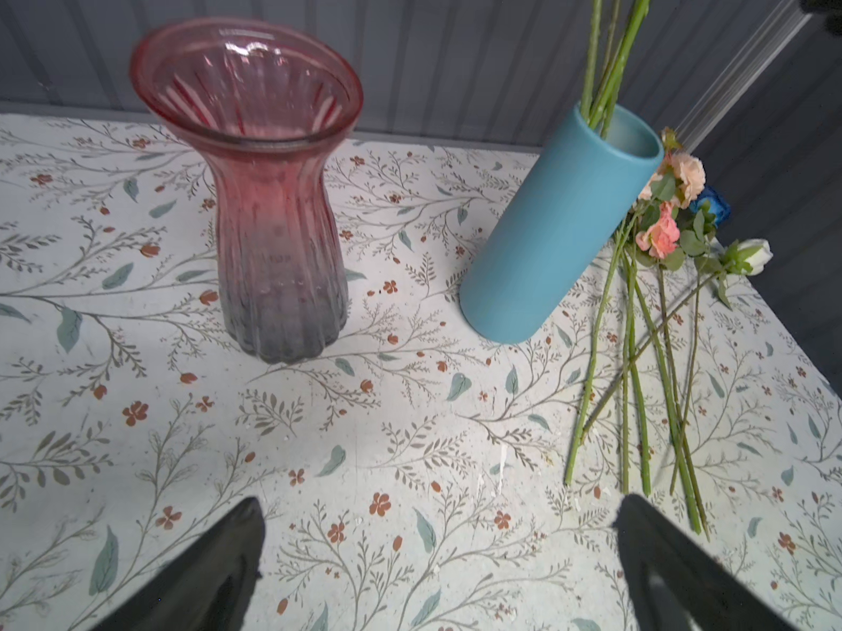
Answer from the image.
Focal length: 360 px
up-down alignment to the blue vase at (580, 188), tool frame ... Up: 5 centimeters.
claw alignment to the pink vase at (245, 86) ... Left: 11 centimeters, up: 10 centimeters.
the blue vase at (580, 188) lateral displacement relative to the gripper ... Right: 10 centimeters.
